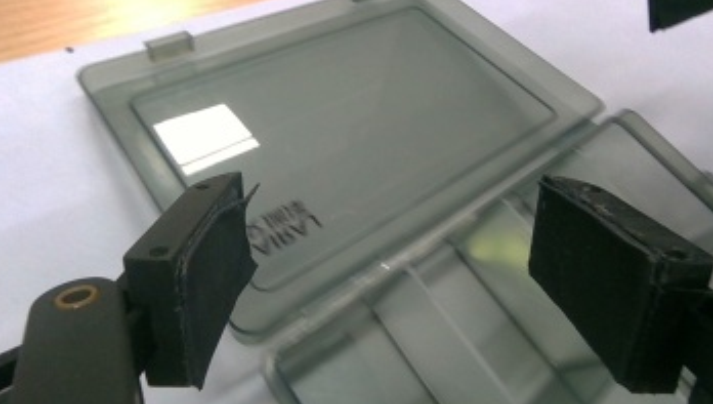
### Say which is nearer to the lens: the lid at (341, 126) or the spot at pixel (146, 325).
The spot at pixel (146, 325).

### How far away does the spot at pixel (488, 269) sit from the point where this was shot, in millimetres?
Approximately 189 mm.

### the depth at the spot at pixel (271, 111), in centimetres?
Approximately 20.7 cm.

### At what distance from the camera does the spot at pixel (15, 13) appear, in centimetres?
Approximately 22.2 cm.

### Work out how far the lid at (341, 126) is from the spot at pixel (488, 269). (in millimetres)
Approximately 94 mm.

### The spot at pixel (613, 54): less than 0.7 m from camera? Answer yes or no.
Yes.

